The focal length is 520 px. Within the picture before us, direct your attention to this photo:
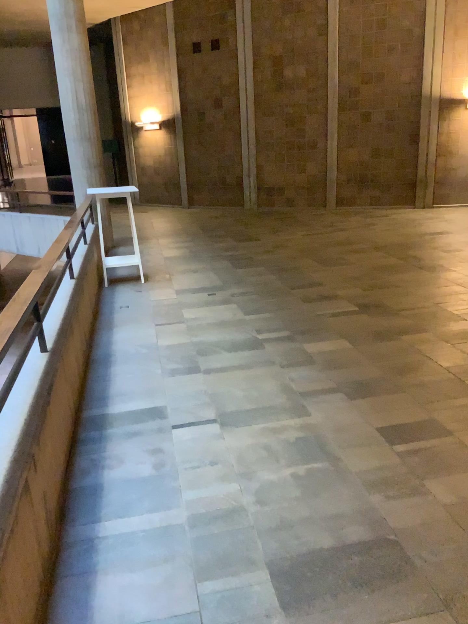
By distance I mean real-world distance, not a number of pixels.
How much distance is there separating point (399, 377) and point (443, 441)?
82 cm

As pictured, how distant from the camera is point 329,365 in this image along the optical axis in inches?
158

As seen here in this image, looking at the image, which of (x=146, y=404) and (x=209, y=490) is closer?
(x=209, y=490)

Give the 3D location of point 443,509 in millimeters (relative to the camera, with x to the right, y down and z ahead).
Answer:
(994, 964, 2451)

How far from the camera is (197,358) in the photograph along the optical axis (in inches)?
168

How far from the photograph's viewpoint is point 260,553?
2254 millimetres

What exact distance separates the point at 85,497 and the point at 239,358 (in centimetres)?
185

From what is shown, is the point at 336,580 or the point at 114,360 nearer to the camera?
the point at 336,580

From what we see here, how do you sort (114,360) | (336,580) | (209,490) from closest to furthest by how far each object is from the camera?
(336,580)
(209,490)
(114,360)

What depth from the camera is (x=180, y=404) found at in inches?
140

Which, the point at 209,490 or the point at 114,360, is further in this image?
the point at 114,360

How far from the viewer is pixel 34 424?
7.96ft

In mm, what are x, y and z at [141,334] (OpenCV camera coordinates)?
(-850, 267, 4820)

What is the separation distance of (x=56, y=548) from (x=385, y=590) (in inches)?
55.2

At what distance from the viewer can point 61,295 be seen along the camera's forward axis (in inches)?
158

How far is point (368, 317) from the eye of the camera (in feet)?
16.2

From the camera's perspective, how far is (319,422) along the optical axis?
325 centimetres

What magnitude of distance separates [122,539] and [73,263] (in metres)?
3.13

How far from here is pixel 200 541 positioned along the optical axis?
2.34 metres

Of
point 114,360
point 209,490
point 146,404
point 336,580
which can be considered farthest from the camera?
point 114,360

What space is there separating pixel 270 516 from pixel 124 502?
0.74 metres

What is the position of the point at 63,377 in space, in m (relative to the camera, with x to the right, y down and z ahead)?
(-1.02, 0.44, 3.12)

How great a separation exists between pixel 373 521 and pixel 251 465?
2.37ft
